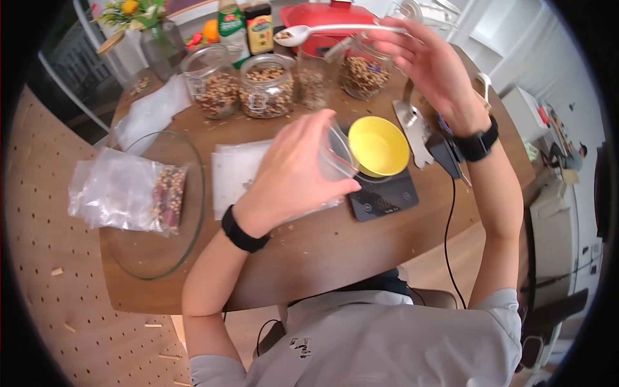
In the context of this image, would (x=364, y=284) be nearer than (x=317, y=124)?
No

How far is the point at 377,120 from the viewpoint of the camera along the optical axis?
33.9cm

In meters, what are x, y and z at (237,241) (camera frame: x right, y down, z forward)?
(-0.078, 0.054, 0.205)

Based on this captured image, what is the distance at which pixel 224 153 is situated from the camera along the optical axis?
35.8 cm

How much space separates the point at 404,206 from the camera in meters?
0.35

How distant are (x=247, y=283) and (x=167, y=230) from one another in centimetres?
18.1

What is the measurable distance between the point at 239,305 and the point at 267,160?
0.28 m

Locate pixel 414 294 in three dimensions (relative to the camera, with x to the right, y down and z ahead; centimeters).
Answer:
(34.5, 33.0, 51.9)

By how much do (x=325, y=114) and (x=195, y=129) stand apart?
0.33 m

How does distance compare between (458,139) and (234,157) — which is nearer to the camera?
(458,139)

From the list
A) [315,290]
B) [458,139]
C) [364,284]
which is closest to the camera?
[458,139]

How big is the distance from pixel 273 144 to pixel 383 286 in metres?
0.41

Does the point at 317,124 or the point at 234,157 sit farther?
the point at 234,157

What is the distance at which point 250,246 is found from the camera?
0.707 ft

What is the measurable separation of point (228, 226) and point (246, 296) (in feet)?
0.65

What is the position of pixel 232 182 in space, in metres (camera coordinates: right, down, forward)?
(-0.142, -0.021, 0.352)

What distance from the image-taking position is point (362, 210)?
0.35 m

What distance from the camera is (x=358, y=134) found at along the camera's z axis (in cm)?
34.6

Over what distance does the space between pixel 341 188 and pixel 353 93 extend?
309mm

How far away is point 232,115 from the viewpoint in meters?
0.40

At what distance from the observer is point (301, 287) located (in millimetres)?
330

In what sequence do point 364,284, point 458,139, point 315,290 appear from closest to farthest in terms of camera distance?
point 458,139 → point 315,290 → point 364,284

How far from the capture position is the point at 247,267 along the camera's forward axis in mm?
333
